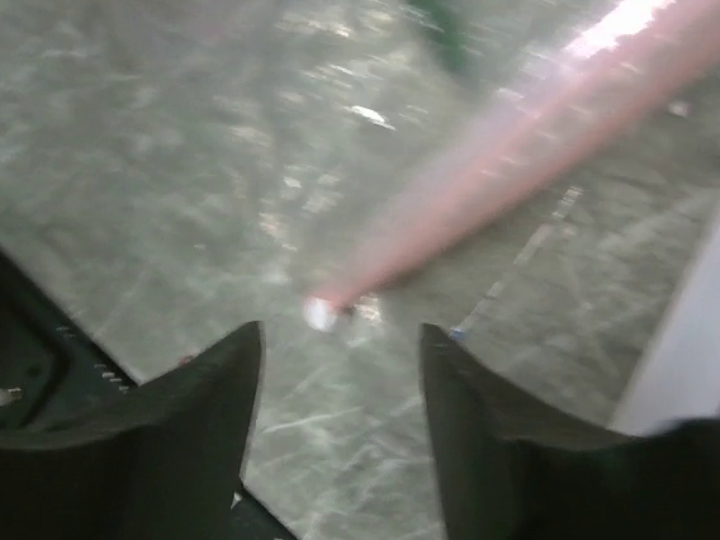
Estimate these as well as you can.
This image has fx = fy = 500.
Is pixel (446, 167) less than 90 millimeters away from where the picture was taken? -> No
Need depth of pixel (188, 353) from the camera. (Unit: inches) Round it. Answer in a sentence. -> The camera sees pixel (188, 353) at a depth of 10 inches.
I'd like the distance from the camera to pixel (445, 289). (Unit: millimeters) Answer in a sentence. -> From the lens, pixel (445, 289) is about 220 millimeters away.
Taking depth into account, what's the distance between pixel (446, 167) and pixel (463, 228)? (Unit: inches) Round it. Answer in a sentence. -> Going straight from pixel (446, 167) to pixel (463, 228) covers 1 inch.
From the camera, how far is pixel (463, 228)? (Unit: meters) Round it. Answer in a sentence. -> In this image, the depth of pixel (463, 228) is roughly 0.22 meters.
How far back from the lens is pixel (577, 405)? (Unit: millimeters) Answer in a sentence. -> From where the picture was taken, pixel (577, 405) is about 208 millimeters away.
